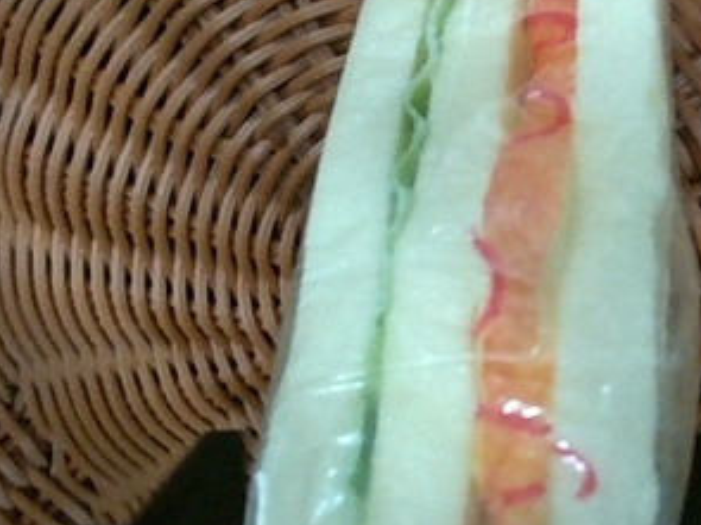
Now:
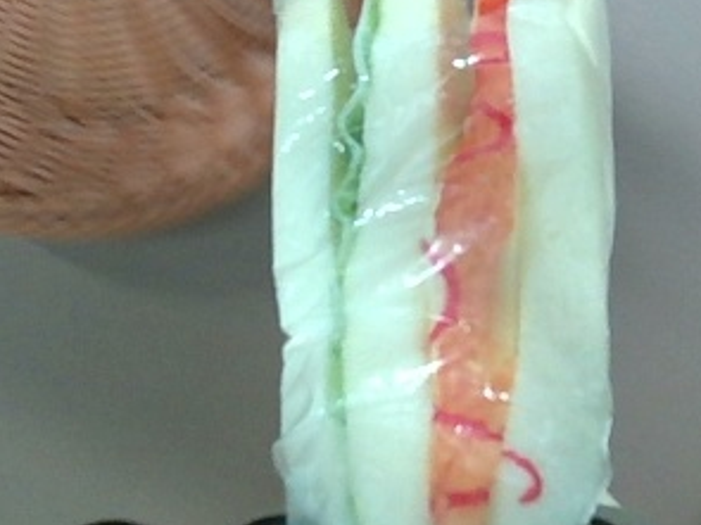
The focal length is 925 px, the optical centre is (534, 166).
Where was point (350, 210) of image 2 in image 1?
moved
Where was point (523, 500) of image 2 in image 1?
moved
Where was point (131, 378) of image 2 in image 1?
out of view
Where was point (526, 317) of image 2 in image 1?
moved
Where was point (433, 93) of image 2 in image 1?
moved
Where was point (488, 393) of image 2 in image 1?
moved
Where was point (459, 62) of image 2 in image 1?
moved
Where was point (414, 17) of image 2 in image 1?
moved
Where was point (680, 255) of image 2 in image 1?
out of view
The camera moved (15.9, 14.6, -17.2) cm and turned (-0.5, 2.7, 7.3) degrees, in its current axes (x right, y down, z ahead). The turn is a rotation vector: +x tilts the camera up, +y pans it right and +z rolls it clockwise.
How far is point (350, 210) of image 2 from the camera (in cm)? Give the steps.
In image 1: it moved, so can't triangulate
Depth by eye ~ 10.8 cm
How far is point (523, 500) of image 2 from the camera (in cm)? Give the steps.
In image 1: it moved, so can't triangulate
Depth by eye ~ 9.8 cm
